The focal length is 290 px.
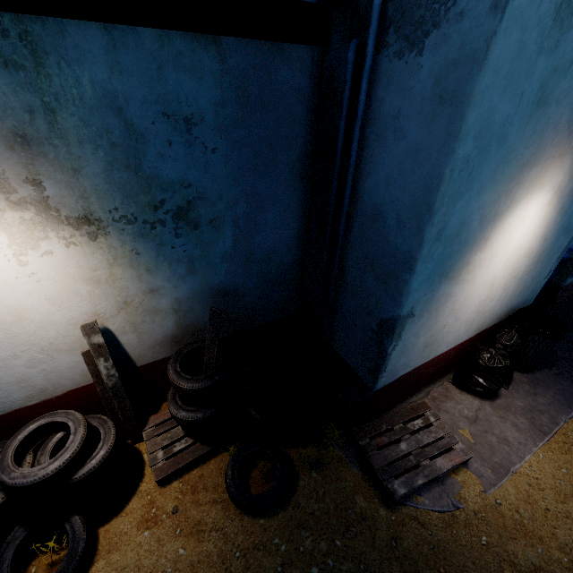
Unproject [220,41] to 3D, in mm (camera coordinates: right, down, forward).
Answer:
(-518, -1926, 2254)

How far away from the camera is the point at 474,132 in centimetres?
187

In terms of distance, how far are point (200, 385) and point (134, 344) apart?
3.33 ft

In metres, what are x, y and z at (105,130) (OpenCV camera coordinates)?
(-1.38, -1.19, 2.19)

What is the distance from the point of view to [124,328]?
3129mm

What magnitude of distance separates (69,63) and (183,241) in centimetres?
151

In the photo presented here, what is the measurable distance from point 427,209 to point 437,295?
42.7 inches

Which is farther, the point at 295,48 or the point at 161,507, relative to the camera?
the point at 161,507

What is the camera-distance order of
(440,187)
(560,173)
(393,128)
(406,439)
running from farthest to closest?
1. (406,439)
2. (560,173)
3. (393,128)
4. (440,187)

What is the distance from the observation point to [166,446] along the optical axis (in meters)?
3.52

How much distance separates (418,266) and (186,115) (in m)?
2.32

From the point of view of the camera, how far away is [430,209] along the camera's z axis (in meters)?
2.15

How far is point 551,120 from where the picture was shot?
7.36ft

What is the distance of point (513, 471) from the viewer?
3447 millimetres

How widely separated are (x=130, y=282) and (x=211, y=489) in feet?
8.01

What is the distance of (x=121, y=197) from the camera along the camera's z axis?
2473 millimetres

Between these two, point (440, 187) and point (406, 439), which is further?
point (406, 439)

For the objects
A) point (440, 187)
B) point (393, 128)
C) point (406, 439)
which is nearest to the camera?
point (440, 187)

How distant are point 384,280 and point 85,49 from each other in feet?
9.44

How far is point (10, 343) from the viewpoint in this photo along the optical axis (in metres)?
2.64

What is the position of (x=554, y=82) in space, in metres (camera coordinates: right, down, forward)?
(1.89, -1.43, 2.02)

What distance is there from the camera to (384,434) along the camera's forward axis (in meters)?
3.62

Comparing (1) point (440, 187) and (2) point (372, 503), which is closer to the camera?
(1) point (440, 187)
